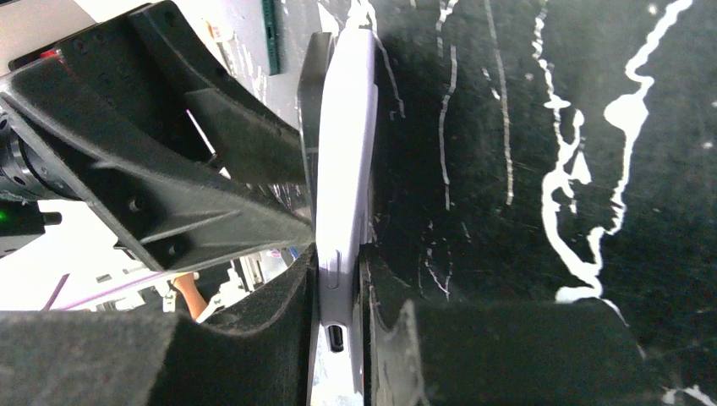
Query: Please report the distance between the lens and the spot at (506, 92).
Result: Roughly 9 cm
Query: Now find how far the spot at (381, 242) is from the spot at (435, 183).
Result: Roughly 7 cm
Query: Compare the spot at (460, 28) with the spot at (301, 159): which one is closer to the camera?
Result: The spot at (460, 28)
